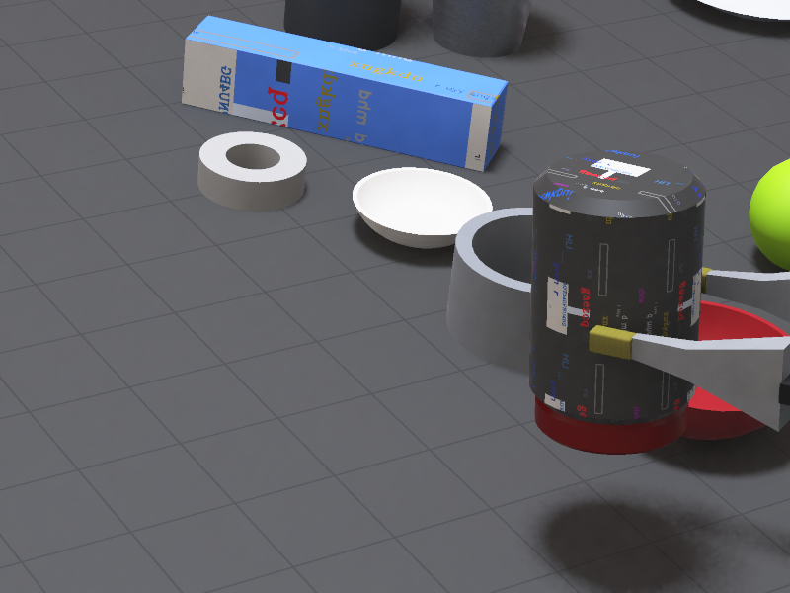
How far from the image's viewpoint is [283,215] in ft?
4.759

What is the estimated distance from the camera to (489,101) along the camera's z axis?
1.502m

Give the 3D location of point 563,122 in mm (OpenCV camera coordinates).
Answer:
(106, -110, 1591)

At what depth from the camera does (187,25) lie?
5.451 ft

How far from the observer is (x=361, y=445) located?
1255 mm

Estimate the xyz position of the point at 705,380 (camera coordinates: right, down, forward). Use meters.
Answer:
(0.133, 0.036, 1.085)

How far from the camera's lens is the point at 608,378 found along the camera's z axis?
1126 mm

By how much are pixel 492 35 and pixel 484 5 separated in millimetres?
23

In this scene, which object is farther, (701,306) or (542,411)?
(701,306)

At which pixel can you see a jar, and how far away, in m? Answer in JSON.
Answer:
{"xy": [615, 278], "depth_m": 1.107}

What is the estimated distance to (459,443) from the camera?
1265 mm

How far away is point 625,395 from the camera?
3.705 feet

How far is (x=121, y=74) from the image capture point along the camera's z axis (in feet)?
5.213

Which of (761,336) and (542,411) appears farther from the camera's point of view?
(761,336)

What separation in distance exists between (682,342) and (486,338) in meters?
0.248

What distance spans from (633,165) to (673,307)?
6.9cm

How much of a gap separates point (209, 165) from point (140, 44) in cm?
20.3

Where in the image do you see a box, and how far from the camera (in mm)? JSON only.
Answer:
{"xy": [344, 93], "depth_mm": 1523}
